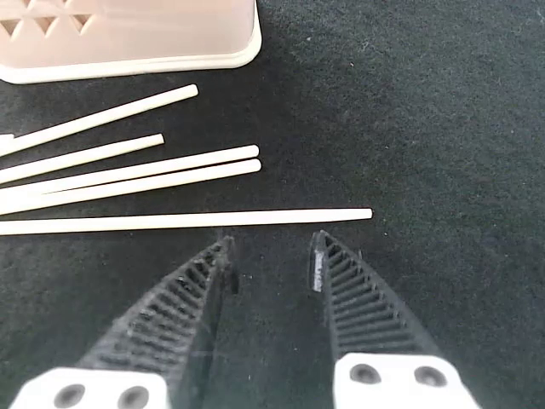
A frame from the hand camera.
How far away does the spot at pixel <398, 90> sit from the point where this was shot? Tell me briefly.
Maybe 21.1cm.

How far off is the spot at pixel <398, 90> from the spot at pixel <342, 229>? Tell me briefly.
Around 8.7cm, point to point.

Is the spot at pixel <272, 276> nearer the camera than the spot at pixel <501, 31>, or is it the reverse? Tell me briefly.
The spot at pixel <272, 276>, it seems.

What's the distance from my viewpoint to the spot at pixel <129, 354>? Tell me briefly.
Depth: 8.2cm.

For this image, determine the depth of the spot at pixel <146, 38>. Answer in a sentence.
That's 19.3cm.

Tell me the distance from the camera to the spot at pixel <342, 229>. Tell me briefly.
18.2cm from the camera.

